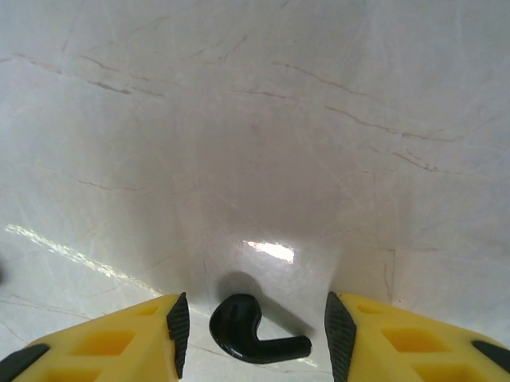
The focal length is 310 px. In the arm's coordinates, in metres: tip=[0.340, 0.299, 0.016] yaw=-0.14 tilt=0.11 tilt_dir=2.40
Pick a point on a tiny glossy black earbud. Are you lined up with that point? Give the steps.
Tiny glossy black earbud: pixel (234, 321)
Going straight down, the gripper lands at: (256, 310)
Error right in the image ≈ -0.006 m
Error up in the image ≈ 0.000 m
Image right, in the arm's axes = (cos(yaw), sin(yaw)) = (cos(-0.14), sin(-0.14)) = (0.990, -0.140)
Image up, in the arm's axes = (-sin(yaw), cos(yaw)) = (0.140, 0.990)
Move = error right × image right + error up × image up = -0.006 × (0.990, -0.140) + 0.000 × (0.140, 0.990) = (-0.006, 0.001) m
Goal = tip + move = (0.340, 0.299) + (-0.006, 0.001) = (0.334, 0.300) m
Distance to move = √((-0.006)² + 0.001²) = 0.006 m
Lined up (within 0.02 m)? 0.006 < 0.02, so yes
